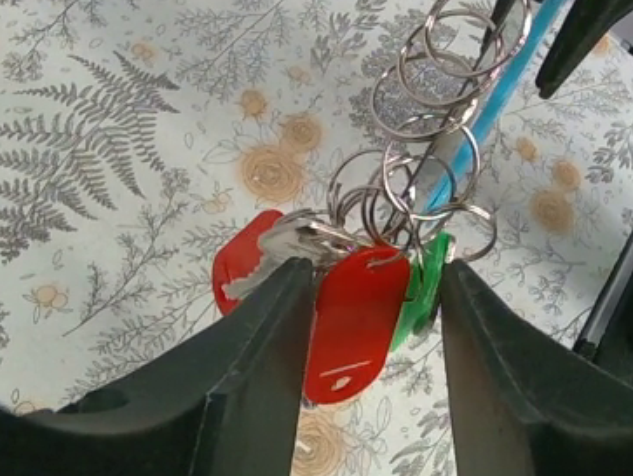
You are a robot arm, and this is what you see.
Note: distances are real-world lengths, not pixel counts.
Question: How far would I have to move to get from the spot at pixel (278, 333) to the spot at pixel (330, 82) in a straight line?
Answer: 41.8 centimetres.

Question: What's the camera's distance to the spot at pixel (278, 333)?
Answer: 10.6 centimetres.

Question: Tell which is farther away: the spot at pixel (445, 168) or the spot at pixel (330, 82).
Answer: The spot at pixel (330, 82).

